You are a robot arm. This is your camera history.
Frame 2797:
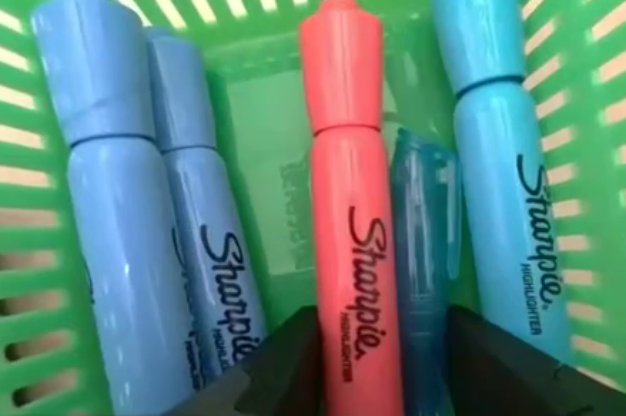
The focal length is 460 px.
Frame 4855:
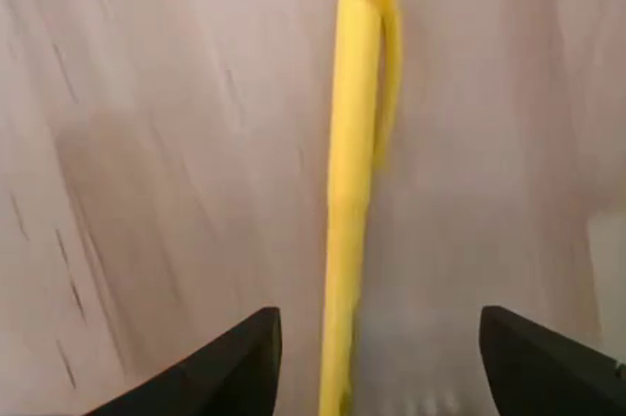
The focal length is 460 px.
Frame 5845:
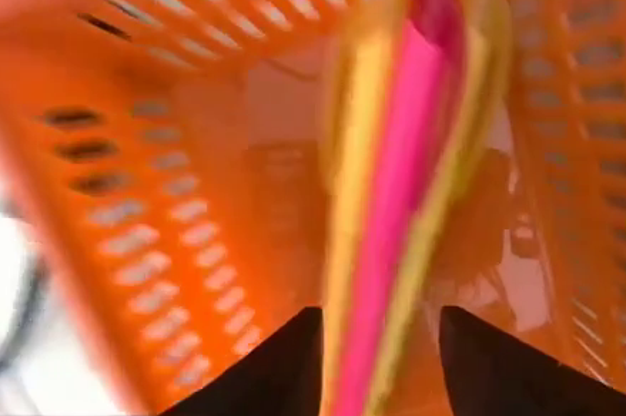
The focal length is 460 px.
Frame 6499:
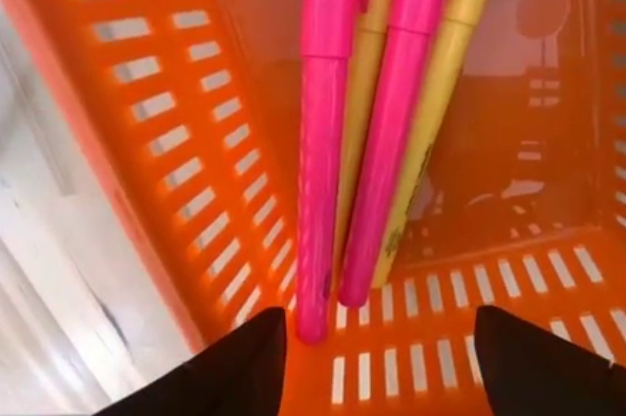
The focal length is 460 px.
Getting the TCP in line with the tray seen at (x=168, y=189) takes 4 cm to the left and 4 cm up.
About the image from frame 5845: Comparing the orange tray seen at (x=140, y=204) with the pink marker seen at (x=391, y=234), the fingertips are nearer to the pink marker.
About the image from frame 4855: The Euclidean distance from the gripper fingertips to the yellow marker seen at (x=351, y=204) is 3 cm.
